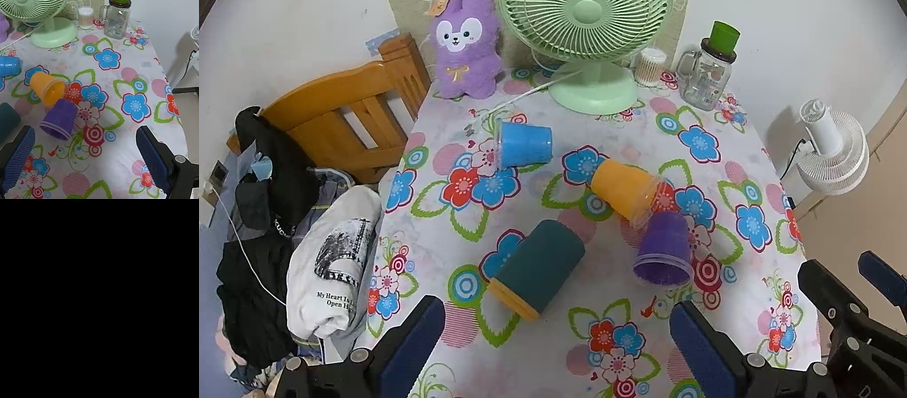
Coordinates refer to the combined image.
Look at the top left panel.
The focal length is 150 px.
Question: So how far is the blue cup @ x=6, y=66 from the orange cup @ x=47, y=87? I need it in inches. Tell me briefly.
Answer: Best guess: 6.7 inches.

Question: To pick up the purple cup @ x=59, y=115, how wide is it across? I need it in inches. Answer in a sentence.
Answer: That'd be about 2.4 inches.

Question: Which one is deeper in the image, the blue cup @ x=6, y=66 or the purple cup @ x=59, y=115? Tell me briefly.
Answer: Probably the blue cup.

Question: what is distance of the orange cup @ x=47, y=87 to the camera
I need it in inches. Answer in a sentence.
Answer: The depth is 12.6 inches.

